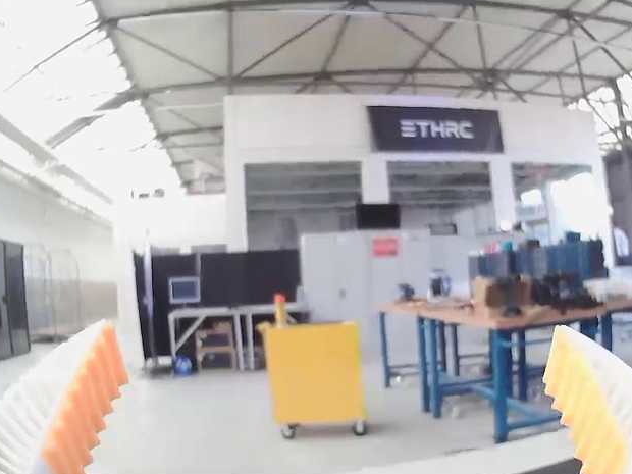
How far off is the spot at (344, 442) from whoever took this picture? In meters, please. Format: JSON
Answer: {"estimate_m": 3.52}
distance from camera to the spot at (181, 8)? In meters, please. Format: JSON
Answer: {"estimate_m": 5.77}
Can you estimate how far the spot at (181, 8) is from the spot at (149, 461)? In meters, please. Format: JSON
Answer: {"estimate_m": 4.83}
The spot at (149, 461) is how far from the camera? In meters, please. Format: JSON
Answer: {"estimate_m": 3.15}
In this picture, how far from the camera is the spot at (182, 344)? In meters, please. Format: JSON
Answer: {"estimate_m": 6.36}
Need the farther of the spot at (109, 99) and the spot at (509, 437) from the camera. Format: JSON
Answer: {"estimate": "spot at (109, 99)"}
What depth does the camera see the spot at (410, 90) at? In meters, please. Format: JSON
Answer: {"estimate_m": 8.94}
Length of the straight line joining the spot at (509, 437) and the spot at (410, 90)? In meters, please. Format: JSON
Answer: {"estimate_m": 6.92}
